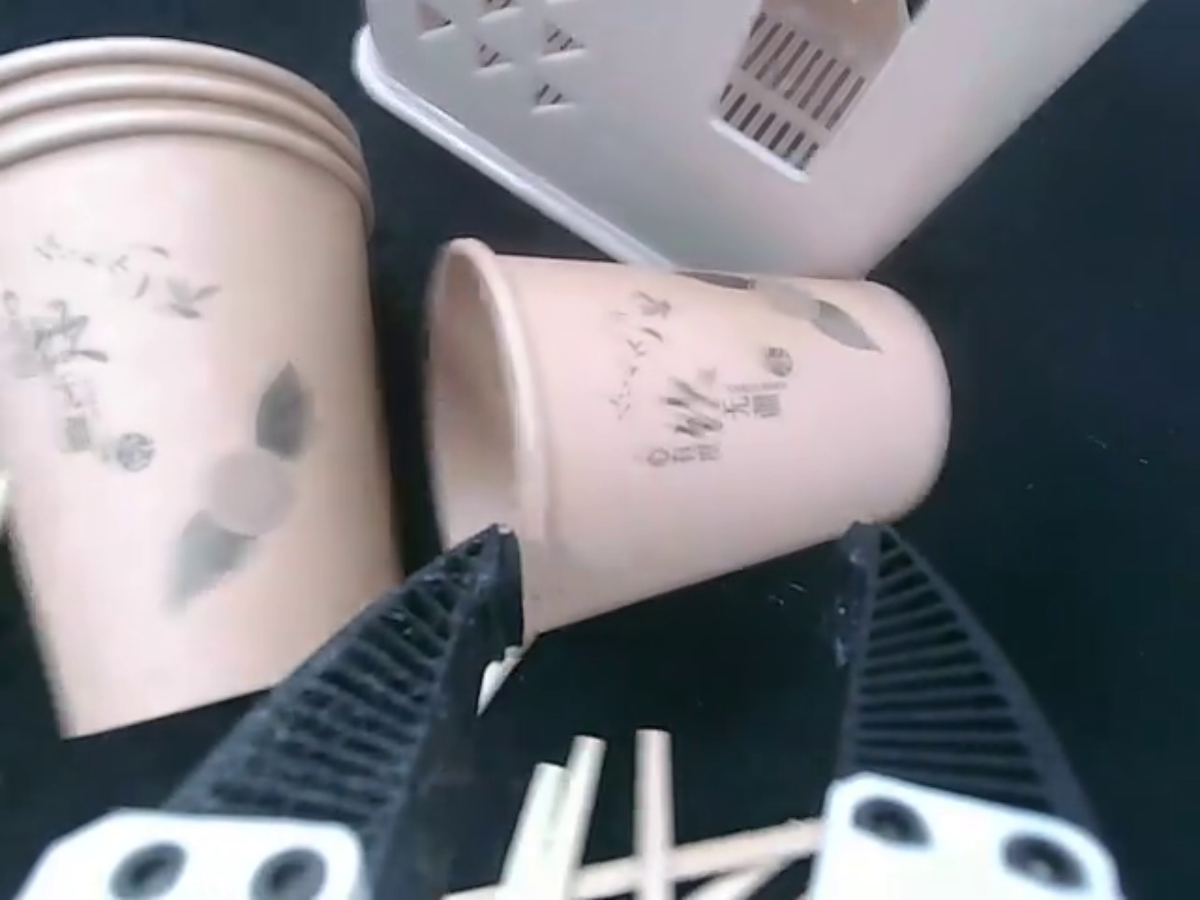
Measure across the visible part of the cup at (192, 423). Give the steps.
True size ≈ 9.8 cm
Opposite edges: (162, 39), (215, 699)
Size in the image = √((215 - 162)² + (699 - 39)²) = 662 px
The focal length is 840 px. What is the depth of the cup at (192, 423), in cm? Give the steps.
Distance from the camera = focal length · true size / size in the image = 840 · 9.8 / 662 = 12.4 cm
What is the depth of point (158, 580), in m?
0.127
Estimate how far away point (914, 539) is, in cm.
20.7
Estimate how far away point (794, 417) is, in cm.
14.8
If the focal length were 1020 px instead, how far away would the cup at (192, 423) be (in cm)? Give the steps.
Distance from the camera = focal length · true size / size in the image = 1020 · 9.8 / 662 = 15.1 cm
